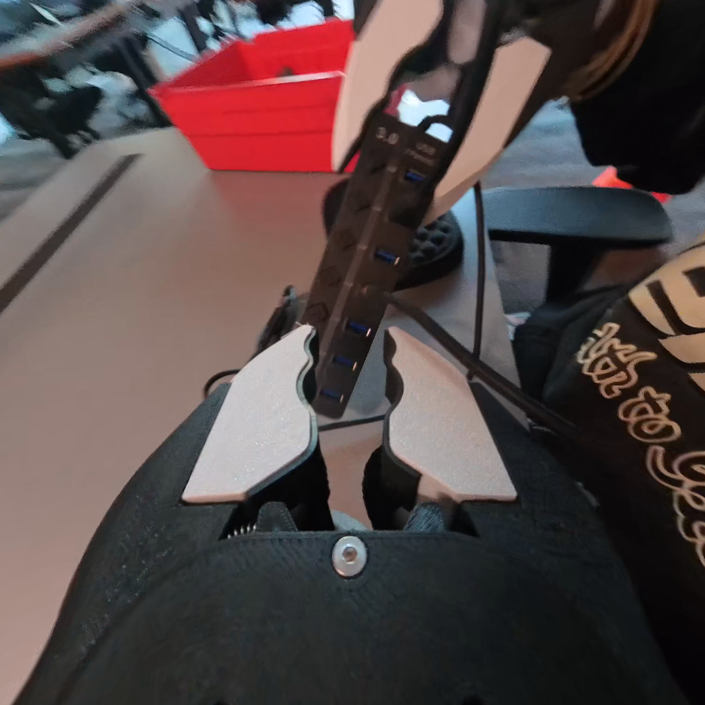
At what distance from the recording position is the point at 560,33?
5.33 inches

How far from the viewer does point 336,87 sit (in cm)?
30.2

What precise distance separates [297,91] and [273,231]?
0.145m

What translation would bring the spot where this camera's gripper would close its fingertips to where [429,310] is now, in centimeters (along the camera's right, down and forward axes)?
(6.6, -2.6, 10.8)

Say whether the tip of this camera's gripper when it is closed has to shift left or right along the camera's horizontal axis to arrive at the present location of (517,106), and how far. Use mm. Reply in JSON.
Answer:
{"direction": "right", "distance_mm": 83}

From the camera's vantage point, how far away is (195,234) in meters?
0.379

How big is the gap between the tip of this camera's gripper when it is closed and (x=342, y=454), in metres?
0.097

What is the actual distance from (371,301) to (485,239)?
180 millimetres

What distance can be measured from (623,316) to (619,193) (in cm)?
26.6

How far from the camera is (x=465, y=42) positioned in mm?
157

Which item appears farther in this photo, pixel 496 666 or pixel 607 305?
pixel 607 305

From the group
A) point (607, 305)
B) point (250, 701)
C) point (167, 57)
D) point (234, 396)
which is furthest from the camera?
point (167, 57)

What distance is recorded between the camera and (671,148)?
0.766 feet

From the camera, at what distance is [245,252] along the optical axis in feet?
1.118

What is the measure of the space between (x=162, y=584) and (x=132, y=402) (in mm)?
263

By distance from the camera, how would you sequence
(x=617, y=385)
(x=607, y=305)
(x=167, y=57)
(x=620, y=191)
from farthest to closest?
(x=167, y=57)
(x=620, y=191)
(x=607, y=305)
(x=617, y=385)

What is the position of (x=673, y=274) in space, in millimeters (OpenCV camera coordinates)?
(192, -47, 177)

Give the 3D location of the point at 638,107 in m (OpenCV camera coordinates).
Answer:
(0.204, -0.175, 0.211)

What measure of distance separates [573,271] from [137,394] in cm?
51.8

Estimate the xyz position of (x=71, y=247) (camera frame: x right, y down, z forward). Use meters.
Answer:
(-0.397, -0.148, 0.418)

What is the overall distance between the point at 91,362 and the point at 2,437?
0.289ft

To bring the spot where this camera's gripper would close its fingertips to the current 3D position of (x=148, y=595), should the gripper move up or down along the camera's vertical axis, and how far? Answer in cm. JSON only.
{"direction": "down", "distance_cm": 4.7}

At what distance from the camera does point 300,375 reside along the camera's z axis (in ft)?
0.314

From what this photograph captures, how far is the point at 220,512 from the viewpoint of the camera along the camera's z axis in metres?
0.060

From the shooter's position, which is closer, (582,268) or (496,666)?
(496,666)

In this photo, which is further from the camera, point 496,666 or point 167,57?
point 167,57

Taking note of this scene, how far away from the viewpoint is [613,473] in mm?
188
